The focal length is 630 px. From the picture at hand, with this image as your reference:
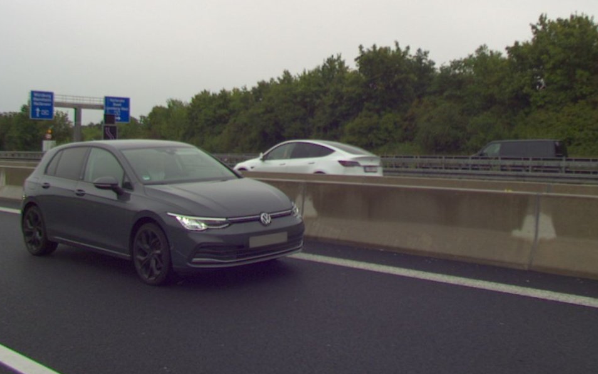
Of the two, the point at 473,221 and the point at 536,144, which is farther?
the point at 536,144

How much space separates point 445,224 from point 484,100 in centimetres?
5092

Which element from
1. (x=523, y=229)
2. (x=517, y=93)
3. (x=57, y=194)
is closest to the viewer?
(x=523, y=229)

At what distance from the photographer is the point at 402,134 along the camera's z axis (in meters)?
61.2

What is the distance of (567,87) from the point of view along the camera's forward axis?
48931 mm

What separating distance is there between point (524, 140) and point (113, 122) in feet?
155

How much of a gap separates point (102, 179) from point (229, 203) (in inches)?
88.0

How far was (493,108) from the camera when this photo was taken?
5559 centimetres

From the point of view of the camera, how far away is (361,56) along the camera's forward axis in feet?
222

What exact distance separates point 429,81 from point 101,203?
192 feet

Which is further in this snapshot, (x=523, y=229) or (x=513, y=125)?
(x=513, y=125)

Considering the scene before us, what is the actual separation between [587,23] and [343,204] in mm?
50606

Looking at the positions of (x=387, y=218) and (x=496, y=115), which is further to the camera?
(x=496, y=115)

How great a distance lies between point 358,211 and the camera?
8.52m

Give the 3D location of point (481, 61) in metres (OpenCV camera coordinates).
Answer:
(17.01, -11.28, 56.87)

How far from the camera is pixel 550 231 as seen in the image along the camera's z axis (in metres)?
6.71

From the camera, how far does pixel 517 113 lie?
173ft

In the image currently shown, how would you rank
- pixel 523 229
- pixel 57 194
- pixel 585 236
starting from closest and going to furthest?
pixel 585 236 < pixel 523 229 < pixel 57 194

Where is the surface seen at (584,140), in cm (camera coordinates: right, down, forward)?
(2122, -337, 4563)

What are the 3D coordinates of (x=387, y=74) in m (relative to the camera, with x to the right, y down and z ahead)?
(9.08, -11.23, 63.12)

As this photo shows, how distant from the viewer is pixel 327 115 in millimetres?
67890

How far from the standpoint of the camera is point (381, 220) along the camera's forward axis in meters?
8.23

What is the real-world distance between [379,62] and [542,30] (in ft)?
53.9
